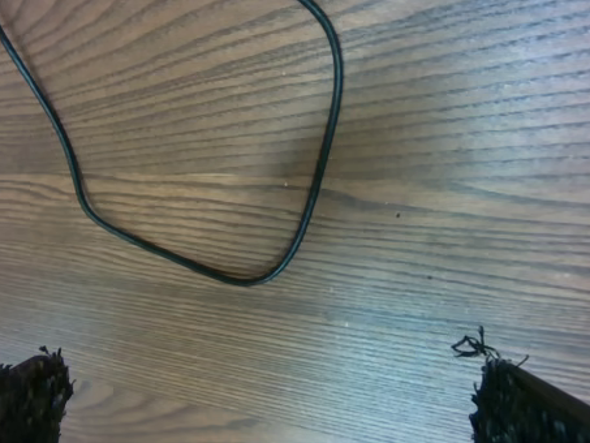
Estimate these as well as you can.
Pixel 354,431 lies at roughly 26.0 cm from the camera.
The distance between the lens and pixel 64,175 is 27.9 cm.
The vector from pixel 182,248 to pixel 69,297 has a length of 11.1 cm.
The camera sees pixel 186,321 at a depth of 27.8 cm.
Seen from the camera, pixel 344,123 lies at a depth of 21.9 cm.
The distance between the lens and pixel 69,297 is 30.5 cm.
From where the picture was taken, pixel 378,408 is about 25.2 cm away.
